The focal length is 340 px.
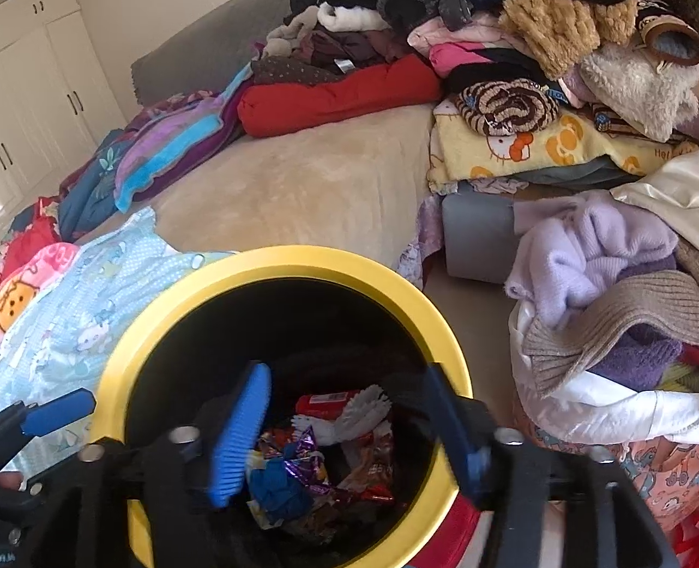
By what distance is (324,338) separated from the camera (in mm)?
328

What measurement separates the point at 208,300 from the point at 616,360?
406 mm

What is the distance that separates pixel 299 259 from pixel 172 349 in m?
0.141

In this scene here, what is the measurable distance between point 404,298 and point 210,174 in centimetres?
66.2

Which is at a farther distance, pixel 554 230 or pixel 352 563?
pixel 554 230

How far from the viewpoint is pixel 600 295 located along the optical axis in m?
0.330

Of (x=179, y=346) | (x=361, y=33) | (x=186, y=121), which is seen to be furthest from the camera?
(x=186, y=121)

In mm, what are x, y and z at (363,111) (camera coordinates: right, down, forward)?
(34, -398, 699)

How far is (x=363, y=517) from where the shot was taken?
313 mm

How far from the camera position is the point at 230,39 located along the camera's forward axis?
4.204ft

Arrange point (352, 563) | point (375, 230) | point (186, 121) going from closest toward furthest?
point (352, 563) → point (375, 230) → point (186, 121)

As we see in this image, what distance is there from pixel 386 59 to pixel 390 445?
846mm

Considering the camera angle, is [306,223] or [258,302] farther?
[306,223]

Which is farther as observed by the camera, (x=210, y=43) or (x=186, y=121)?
(x=210, y=43)

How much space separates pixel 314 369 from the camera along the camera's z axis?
378 millimetres

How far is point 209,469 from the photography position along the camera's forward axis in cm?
6.6

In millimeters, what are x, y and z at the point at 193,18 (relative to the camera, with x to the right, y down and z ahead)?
(-977, -1681, 1438)

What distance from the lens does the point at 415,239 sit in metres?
0.740

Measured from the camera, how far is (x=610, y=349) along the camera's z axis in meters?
0.264

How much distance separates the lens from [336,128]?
26.72 inches

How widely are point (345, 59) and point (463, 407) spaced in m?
0.927

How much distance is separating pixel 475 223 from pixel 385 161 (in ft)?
0.820

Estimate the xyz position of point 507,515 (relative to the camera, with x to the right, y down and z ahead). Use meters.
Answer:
(0.033, 0.047, 0.051)
